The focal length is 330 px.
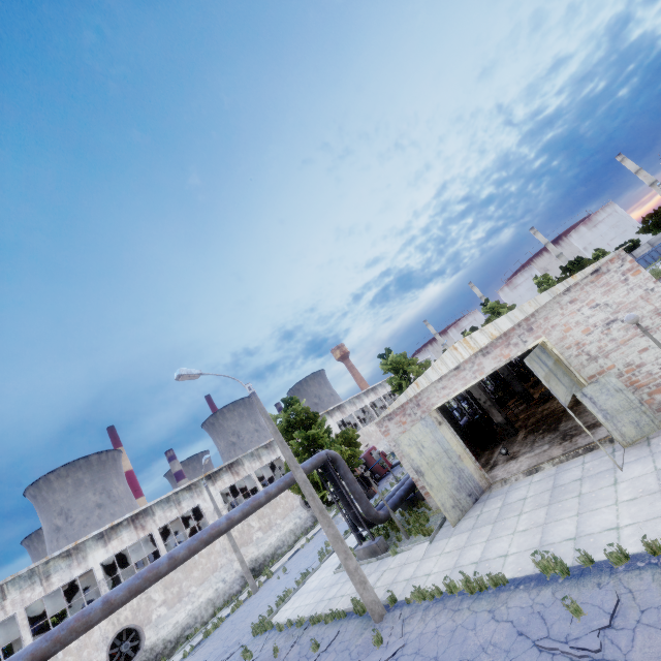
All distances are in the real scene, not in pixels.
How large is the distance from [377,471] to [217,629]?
18567 mm

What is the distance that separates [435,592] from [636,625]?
17.6 feet

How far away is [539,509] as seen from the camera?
10422 mm

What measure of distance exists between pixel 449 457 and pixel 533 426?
7.04 metres

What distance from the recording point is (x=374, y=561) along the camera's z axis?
49.9 feet

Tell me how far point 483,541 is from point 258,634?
12.9 m

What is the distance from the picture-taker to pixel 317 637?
1206cm

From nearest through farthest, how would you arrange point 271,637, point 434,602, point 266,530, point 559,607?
point 559,607, point 434,602, point 271,637, point 266,530

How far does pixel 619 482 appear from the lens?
9.11 metres

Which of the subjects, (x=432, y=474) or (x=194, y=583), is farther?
(x=194, y=583)

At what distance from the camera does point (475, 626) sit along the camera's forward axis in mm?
7676

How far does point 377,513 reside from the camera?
54.2 ft

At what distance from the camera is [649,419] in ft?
32.7

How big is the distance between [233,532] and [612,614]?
30889mm

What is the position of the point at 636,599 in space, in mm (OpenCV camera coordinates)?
(5407, 4751, 5836)

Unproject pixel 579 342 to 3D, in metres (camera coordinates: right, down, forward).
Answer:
(8.77, 0.42, 11.62)

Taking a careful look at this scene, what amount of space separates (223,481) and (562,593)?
30931 mm

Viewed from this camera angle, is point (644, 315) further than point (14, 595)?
No

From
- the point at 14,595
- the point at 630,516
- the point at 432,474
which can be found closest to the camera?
the point at 630,516

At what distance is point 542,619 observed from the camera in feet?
21.8

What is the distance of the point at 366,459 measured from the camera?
35250 millimetres

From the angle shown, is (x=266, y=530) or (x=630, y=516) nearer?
(x=630, y=516)

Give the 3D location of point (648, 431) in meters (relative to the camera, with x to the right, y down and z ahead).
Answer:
(9.58, 3.04, 9.97)
